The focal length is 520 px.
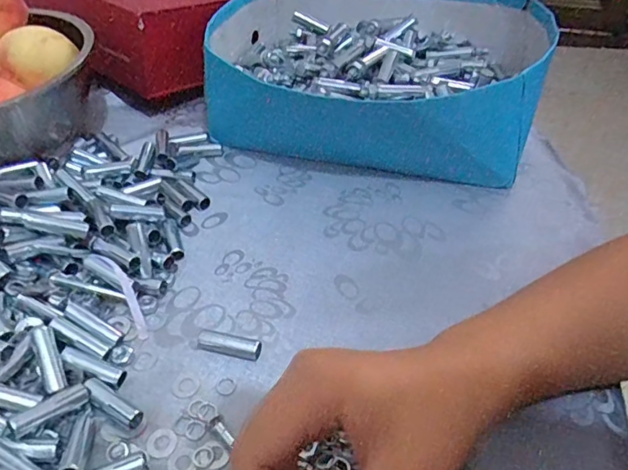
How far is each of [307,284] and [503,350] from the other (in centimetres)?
15.8

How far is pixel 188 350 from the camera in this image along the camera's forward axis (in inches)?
12.82

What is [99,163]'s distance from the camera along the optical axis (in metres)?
0.448

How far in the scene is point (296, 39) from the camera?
1.761 feet

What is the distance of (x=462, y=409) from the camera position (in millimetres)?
211

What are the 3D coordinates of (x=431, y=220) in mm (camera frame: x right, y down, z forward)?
(92, -11, 406)

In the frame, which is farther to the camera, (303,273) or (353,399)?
(303,273)

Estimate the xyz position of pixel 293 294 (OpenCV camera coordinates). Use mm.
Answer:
(-14, 41, 357)

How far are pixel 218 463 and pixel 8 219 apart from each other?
228mm

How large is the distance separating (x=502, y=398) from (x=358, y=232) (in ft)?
0.648

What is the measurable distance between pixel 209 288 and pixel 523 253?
228 mm

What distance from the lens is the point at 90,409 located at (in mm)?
292

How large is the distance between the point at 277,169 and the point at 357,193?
0.257 ft

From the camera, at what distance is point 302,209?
425mm

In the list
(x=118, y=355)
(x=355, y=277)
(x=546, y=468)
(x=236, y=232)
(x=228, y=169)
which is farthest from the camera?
(x=228, y=169)

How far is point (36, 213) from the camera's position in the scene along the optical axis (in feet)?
1.211

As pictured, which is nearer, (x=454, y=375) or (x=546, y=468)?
(x=454, y=375)

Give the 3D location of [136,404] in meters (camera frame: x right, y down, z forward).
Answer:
(-0.102, 0.097, 0.297)

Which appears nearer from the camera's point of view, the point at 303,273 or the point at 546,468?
the point at 546,468

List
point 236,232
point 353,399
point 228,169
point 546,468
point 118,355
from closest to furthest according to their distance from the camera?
1. point 353,399
2. point 546,468
3. point 118,355
4. point 236,232
5. point 228,169

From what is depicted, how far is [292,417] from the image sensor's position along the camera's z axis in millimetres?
193

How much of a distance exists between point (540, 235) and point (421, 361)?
217mm

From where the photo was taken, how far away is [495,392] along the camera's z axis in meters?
0.224
